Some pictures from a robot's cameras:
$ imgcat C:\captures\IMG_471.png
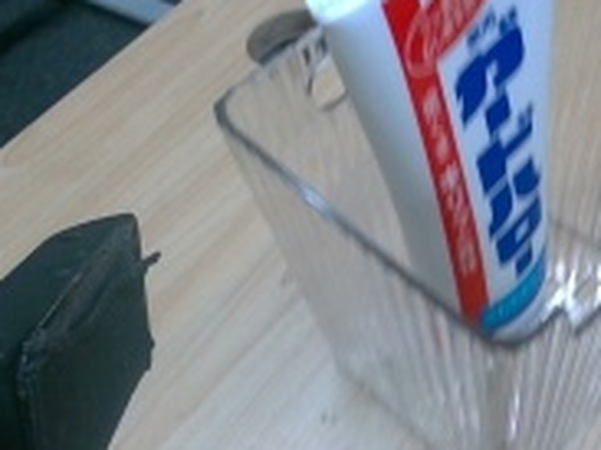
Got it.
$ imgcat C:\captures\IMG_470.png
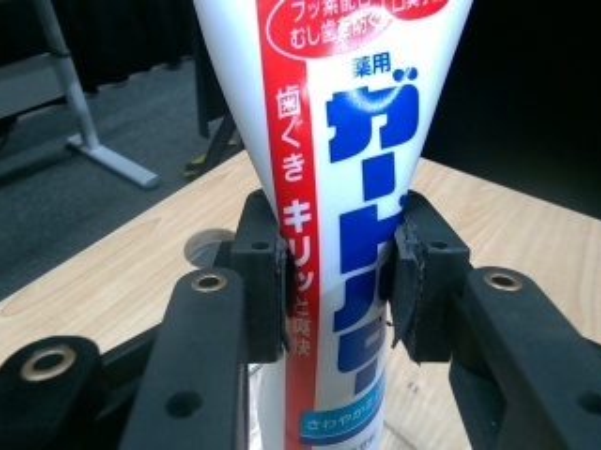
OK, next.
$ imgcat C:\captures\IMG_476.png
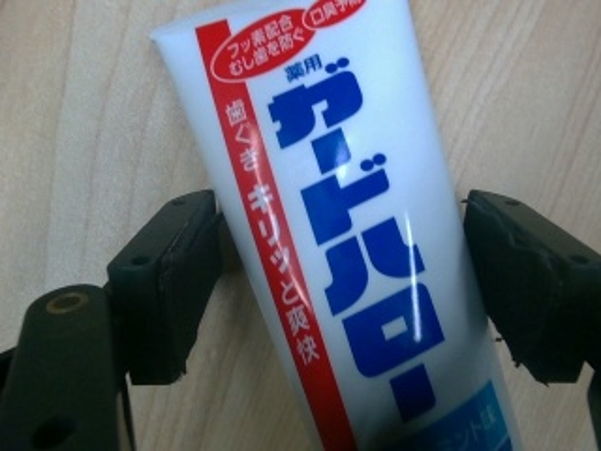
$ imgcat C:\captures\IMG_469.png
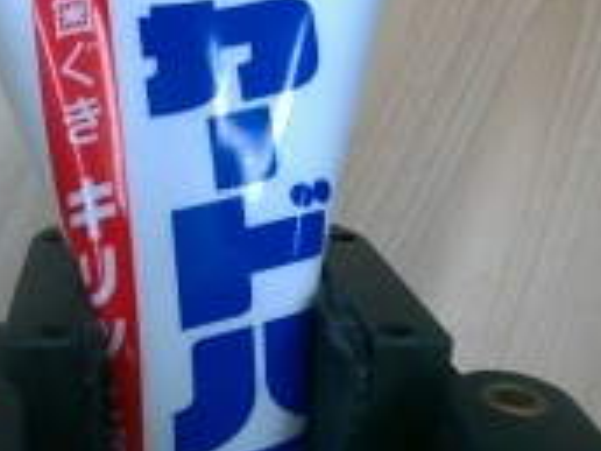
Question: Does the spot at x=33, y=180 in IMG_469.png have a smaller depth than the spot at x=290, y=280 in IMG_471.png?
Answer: yes

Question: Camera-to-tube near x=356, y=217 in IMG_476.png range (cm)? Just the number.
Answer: 8.0

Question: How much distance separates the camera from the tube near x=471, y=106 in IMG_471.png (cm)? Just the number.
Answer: 15.3

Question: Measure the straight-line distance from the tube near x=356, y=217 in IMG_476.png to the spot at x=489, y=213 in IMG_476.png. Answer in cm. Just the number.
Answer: 2.7

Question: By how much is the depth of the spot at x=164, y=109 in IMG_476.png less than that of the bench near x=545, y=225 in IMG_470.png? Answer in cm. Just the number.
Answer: 28.1

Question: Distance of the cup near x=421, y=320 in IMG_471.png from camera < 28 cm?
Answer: yes

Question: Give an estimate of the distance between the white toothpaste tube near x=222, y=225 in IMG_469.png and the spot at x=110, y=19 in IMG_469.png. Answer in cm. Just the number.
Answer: 2.5

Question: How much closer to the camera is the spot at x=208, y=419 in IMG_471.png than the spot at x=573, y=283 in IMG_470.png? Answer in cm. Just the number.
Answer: 8.2

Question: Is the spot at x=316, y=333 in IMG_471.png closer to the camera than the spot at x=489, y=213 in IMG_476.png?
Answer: no

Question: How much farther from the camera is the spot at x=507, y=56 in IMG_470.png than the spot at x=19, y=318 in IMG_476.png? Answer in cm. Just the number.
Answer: 39.9

